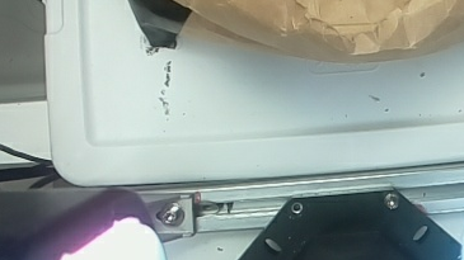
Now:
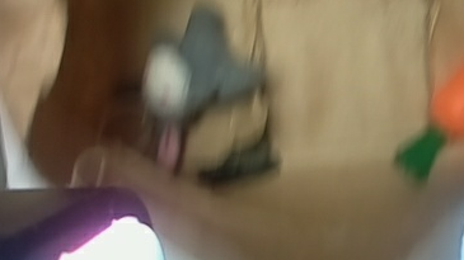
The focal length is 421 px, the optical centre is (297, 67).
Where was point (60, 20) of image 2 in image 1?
out of view
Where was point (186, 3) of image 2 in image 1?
out of view
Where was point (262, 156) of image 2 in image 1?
hidden
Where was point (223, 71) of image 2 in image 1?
out of view
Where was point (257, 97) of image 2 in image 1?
out of view
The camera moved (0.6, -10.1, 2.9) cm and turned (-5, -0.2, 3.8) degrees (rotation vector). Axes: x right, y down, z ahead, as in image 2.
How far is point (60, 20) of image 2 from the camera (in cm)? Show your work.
Match in image 1: out of view, so can't triangulate
Depth: about 14.5 cm
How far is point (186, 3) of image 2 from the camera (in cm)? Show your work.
Match in image 1: out of view, so can't triangulate
Depth: about 25.4 cm
